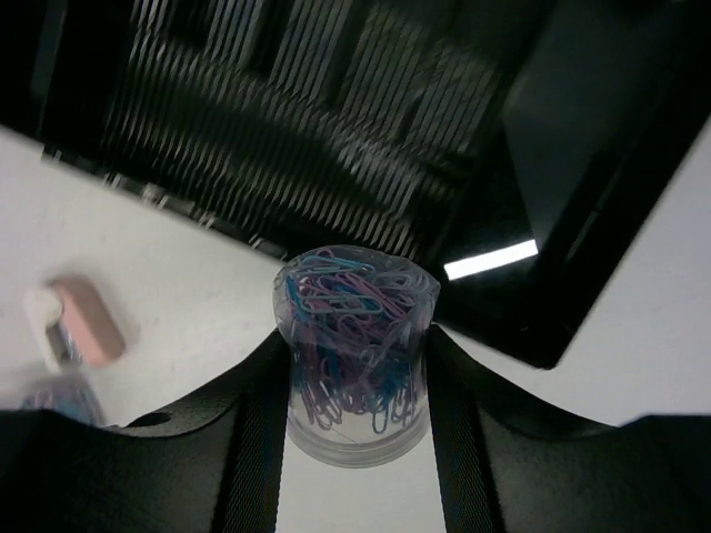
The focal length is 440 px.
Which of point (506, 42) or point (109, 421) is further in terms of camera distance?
point (109, 421)

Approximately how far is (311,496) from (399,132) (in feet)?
0.89

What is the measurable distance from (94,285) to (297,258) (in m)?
0.21

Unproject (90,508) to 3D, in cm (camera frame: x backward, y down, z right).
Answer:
(-4.1, 2.2, -2.6)

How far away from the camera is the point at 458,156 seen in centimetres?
25.0

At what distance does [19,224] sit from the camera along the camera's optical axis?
28.9 cm

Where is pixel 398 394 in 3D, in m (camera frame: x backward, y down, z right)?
(-0.137, 0.038, 0.011)

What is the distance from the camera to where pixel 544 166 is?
9.78 inches

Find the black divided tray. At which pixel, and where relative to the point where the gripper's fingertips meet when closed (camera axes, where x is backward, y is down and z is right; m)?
(333, 122), offset (-0.100, -0.104, -0.016)

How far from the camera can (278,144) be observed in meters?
0.26

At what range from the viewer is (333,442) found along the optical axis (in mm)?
138

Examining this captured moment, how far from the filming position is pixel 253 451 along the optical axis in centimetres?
8.6

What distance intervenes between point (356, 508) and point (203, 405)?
0.29m

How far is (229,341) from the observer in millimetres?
301

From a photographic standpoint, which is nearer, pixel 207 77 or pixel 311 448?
pixel 311 448

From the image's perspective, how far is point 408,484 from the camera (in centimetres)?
32.3

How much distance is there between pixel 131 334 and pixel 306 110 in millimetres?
197

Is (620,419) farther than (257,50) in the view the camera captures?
Yes
